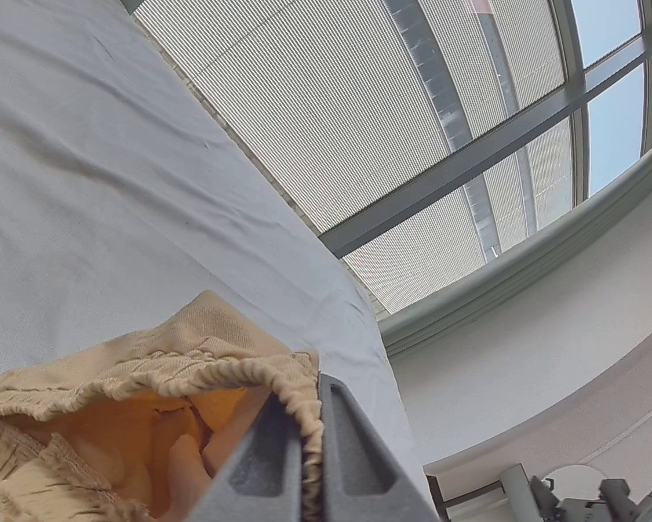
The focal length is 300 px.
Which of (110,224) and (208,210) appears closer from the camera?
(110,224)

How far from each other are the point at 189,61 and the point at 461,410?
93.38 inches

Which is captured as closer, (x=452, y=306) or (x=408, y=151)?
(x=408, y=151)

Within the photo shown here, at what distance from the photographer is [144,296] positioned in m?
0.37

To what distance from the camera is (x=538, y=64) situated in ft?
3.81

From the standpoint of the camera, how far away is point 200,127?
78.6 cm

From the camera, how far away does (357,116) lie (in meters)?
1.20

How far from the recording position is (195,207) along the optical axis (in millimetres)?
578

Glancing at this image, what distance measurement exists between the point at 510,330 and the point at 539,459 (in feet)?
3.40

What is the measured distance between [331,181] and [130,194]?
3.530 feet

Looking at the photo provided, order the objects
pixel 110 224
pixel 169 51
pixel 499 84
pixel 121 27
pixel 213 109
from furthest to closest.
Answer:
1. pixel 499 84
2. pixel 213 109
3. pixel 169 51
4. pixel 121 27
5. pixel 110 224

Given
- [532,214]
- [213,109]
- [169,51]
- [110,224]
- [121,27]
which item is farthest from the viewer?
[532,214]

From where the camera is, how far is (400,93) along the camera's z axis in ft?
3.82

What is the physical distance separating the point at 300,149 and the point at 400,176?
538mm

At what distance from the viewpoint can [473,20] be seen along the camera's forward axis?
981 millimetres

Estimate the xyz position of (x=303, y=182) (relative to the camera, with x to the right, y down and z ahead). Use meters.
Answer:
(-0.101, -0.364, 1.369)

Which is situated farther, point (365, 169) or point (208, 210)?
point (365, 169)

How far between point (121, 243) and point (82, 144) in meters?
0.17

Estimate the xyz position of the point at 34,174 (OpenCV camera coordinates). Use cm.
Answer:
(-35.9, -9.5, 26.0)

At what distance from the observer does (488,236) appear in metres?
1.74

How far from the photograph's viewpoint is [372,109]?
1192 mm

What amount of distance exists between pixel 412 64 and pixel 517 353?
183.7 centimetres

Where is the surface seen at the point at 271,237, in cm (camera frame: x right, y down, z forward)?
(-16.3, -6.9, 88.7)
